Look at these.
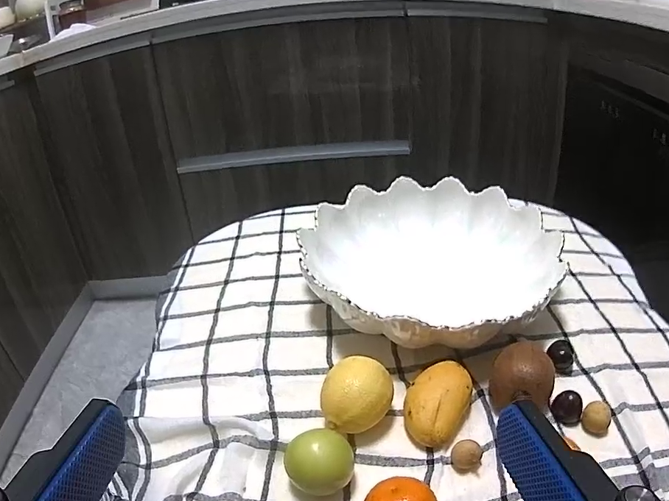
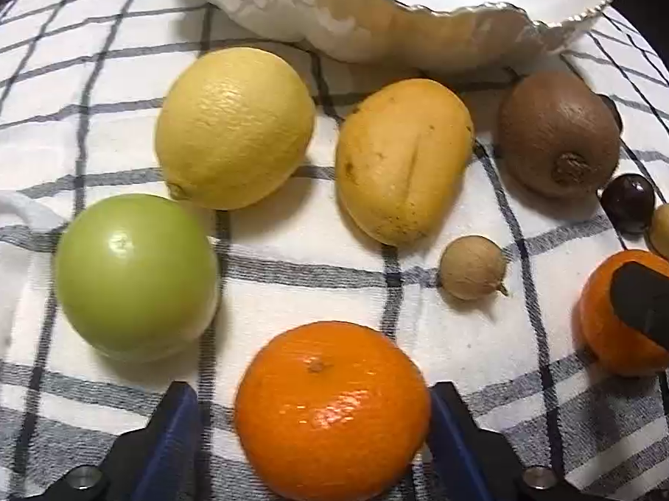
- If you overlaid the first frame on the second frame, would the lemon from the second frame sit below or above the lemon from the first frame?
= above
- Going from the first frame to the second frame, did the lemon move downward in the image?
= no
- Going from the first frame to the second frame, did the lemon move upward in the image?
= yes
